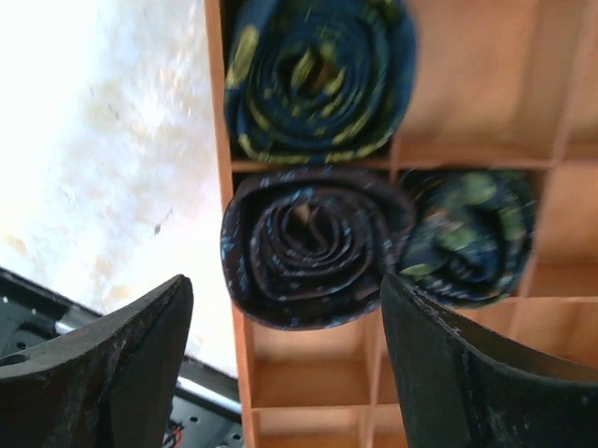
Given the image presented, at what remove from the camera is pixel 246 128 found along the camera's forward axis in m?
0.189

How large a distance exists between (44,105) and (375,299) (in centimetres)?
22.0

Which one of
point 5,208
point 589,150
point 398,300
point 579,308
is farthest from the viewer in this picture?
point 579,308

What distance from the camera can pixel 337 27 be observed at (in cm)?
18.1

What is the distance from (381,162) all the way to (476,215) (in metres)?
0.054

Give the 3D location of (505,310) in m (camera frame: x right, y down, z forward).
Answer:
(0.135, 0.057, 0.263)

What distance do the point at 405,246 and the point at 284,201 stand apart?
0.064 meters

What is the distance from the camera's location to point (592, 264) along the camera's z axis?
277mm

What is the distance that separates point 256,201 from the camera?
0.642 feet

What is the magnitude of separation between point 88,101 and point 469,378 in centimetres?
24.4

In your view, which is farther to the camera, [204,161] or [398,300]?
[204,161]

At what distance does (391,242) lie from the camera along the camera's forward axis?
202 mm

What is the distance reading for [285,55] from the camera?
0.621 ft

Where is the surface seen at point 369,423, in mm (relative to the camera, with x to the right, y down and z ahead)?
(49, 139, 280)

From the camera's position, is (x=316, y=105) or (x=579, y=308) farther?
(x=579, y=308)

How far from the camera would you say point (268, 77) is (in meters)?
0.190

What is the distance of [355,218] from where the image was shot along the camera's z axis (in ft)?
0.710

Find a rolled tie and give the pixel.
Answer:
(312,246)
